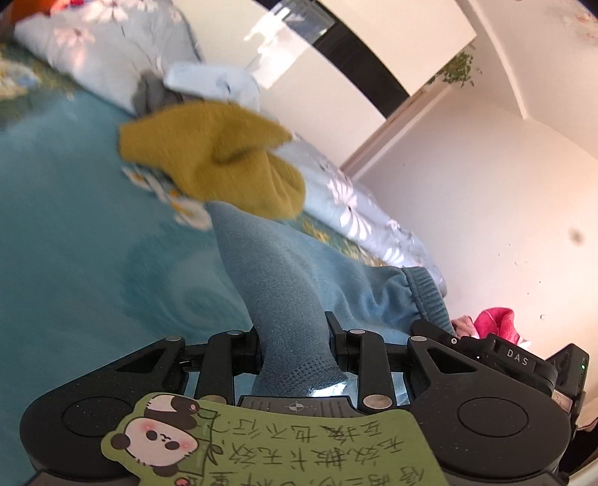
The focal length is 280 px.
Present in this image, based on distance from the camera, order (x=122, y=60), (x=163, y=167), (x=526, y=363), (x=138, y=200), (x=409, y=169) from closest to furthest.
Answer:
(x=526, y=363) < (x=138, y=200) < (x=163, y=167) < (x=122, y=60) < (x=409, y=169)

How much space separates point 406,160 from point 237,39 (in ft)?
7.977

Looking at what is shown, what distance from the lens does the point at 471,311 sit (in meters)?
1.906

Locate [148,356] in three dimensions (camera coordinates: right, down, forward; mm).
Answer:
(-50, 34, 82)

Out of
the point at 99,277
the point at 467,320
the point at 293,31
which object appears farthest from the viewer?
the point at 293,31

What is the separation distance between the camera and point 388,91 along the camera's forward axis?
1.715m

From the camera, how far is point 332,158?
2.024 m

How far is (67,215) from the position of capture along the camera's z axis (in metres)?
0.214

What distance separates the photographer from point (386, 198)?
307.4cm

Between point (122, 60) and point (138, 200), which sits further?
point (122, 60)

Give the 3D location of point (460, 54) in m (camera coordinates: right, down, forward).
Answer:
(1.346, -1.658, 1.542)

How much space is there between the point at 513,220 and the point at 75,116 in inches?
105.13

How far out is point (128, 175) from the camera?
33.4cm

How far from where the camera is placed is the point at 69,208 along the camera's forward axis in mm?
221

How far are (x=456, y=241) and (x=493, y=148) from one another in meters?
1.091

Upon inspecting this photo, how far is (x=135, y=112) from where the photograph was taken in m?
0.442

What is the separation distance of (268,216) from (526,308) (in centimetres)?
209.9

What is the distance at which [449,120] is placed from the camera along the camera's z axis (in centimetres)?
268.7

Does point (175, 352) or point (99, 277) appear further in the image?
point (99, 277)

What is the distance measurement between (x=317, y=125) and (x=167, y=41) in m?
1.239

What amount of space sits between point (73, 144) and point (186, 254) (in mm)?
241

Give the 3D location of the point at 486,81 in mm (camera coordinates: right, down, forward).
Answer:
(2017, -1856, 2011)

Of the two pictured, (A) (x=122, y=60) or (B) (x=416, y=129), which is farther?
(B) (x=416, y=129)
